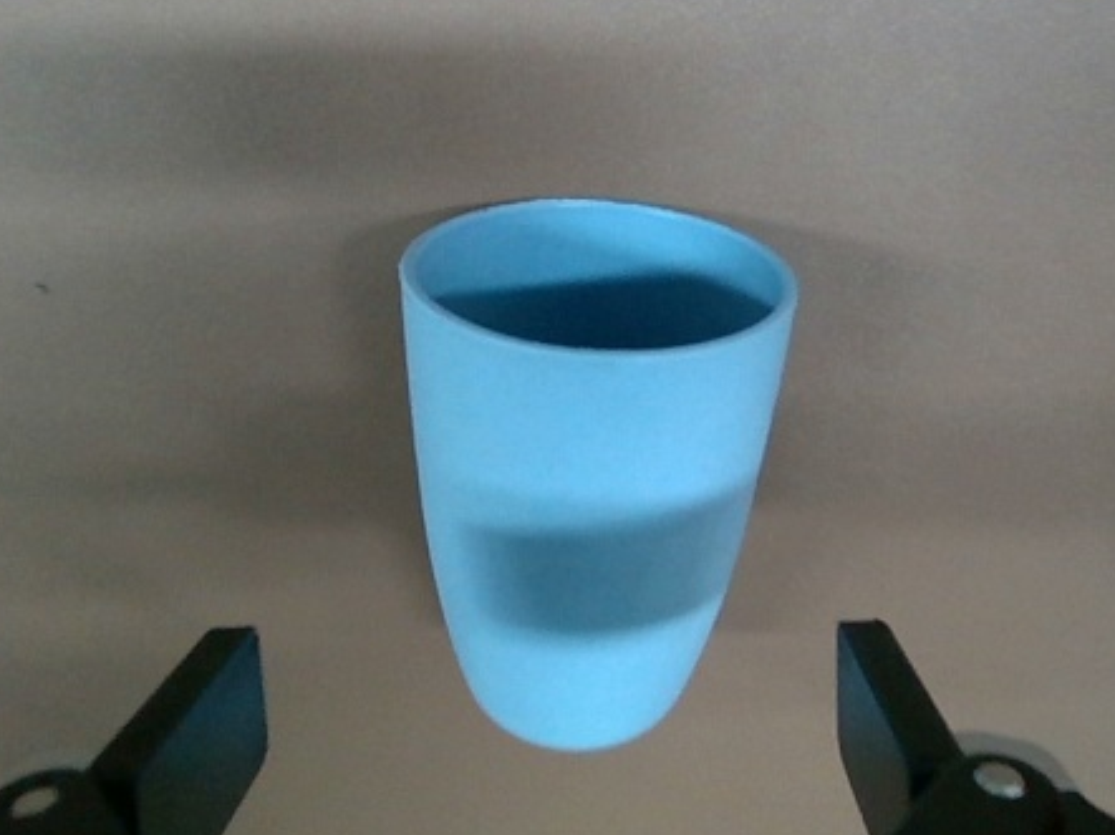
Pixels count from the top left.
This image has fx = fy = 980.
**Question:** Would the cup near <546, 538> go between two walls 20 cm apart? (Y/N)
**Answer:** Y

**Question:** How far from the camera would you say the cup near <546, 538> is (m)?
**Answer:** 0.190 m

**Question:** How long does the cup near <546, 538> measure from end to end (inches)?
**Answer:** 4.9 in

